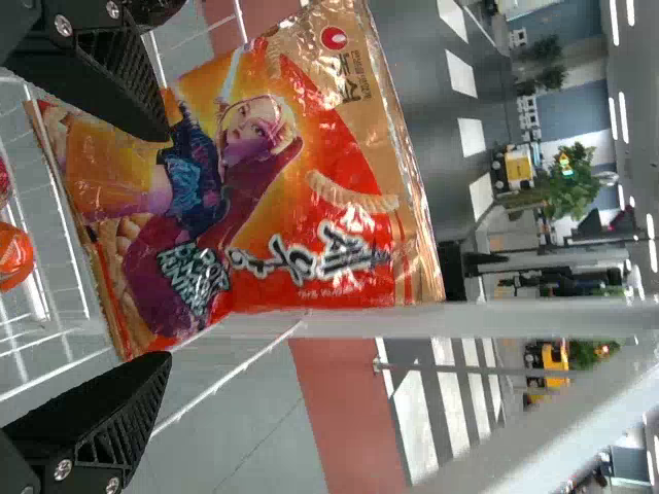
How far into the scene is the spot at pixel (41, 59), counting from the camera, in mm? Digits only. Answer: 105
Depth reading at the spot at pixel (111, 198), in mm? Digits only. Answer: 233
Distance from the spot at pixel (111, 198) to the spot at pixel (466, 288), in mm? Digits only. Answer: 3431
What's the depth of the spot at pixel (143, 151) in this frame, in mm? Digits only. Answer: 228
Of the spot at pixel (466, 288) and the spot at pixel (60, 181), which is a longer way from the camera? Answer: spot at pixel (466, 288)
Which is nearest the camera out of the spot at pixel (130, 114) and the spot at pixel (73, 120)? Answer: spot at pixel (130, 114)
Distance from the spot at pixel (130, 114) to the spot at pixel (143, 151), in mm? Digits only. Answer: 97
